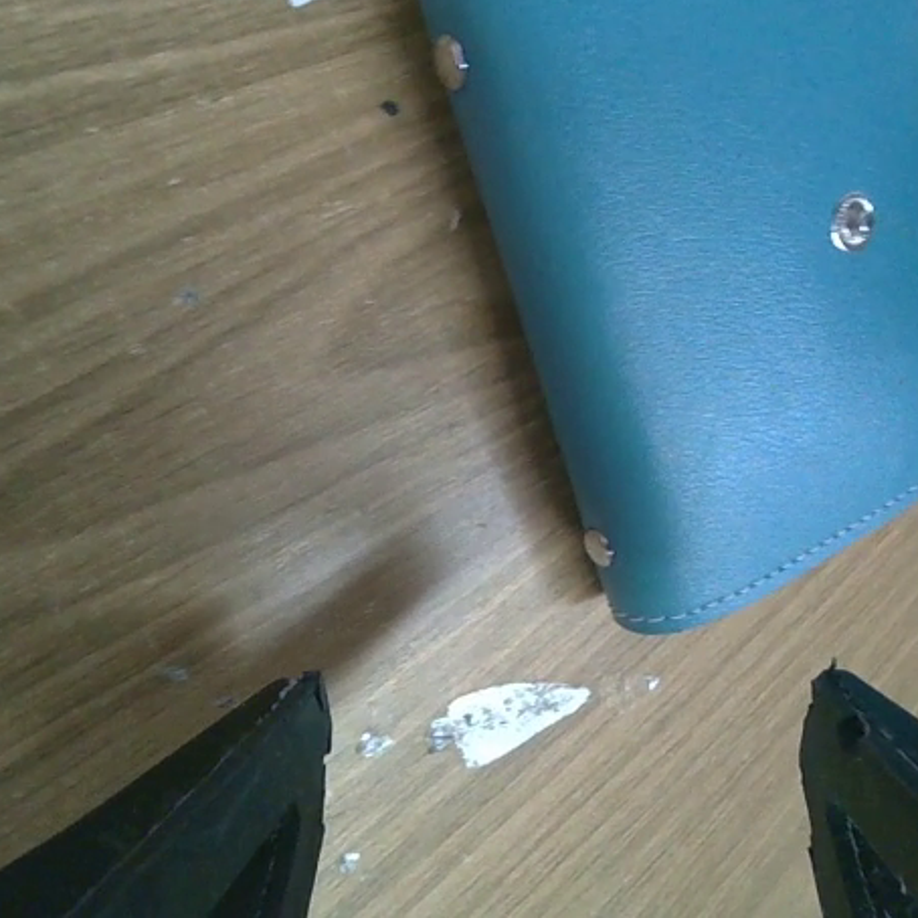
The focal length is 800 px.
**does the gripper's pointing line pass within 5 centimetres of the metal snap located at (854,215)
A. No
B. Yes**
A

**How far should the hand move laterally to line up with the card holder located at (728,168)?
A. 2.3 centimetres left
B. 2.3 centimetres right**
B

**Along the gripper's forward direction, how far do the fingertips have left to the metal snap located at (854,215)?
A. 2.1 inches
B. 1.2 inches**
A

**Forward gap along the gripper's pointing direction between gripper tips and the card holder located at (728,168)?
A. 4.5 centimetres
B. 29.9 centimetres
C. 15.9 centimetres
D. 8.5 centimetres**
A

